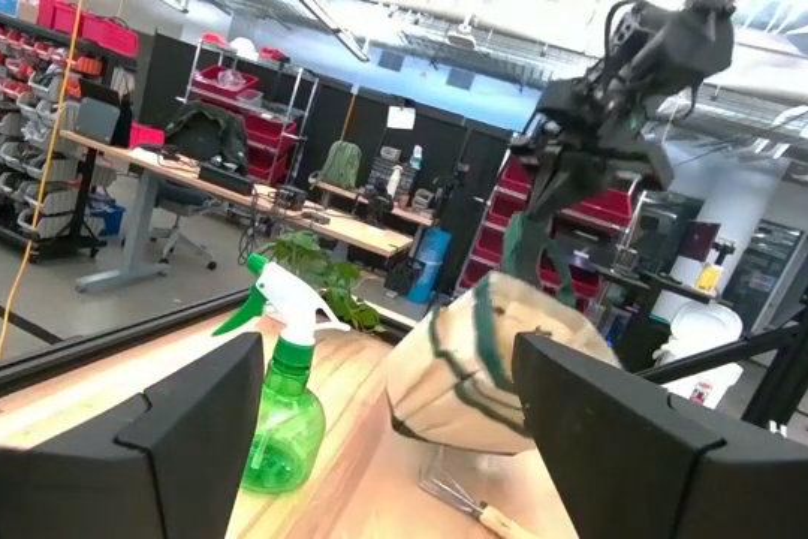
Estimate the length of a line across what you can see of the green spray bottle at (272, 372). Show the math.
Real size ~ 16.5 cm
Edges: (245, 487), (295, 276)
Size in pixels = sqrt((295 - 245)**2 + (487 - 276)**2) = 217 px
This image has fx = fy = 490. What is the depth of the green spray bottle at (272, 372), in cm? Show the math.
Distance = focal length * real size / size in pixels = 490 * 16.5 / 217 = 37.3 cm
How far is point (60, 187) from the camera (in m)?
2.751
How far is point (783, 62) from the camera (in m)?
3.383
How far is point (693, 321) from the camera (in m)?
3.212
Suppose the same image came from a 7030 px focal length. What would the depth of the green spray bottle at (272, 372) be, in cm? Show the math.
Distance = focal length * real size / size in pixels = 7030 * 16.5 / 217 = 534.5 cm
